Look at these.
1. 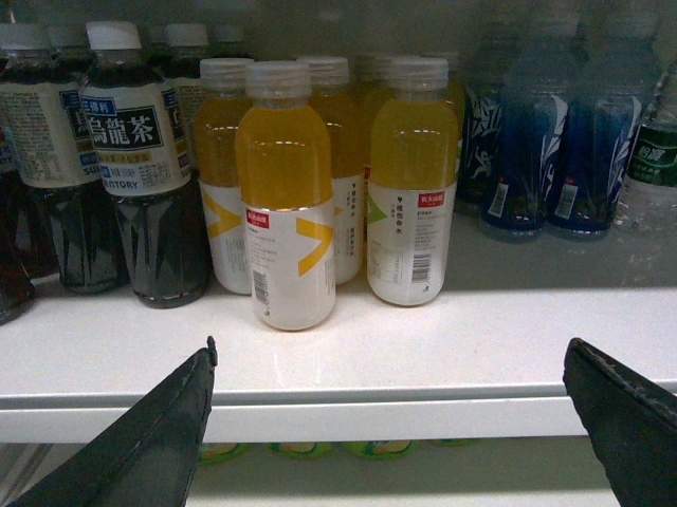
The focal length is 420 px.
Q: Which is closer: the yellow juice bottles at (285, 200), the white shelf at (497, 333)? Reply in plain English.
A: Of the yellow juice bottles at (285, 200) and the white shelf at (497, 333), nearest the camera position is the yellow juice bottles.
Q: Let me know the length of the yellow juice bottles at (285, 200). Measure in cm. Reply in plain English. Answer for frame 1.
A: The maximum extent of the yellow juice bottles at (285, 200) is roughly 18.3 centimetres.
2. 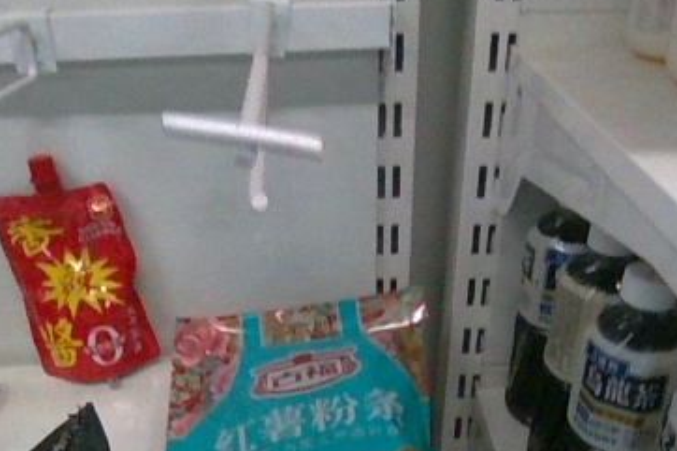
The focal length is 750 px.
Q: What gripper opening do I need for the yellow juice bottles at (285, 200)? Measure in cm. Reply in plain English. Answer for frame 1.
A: The width of the yellow juice bottles at (285, 200) is 6.1 centimetres.
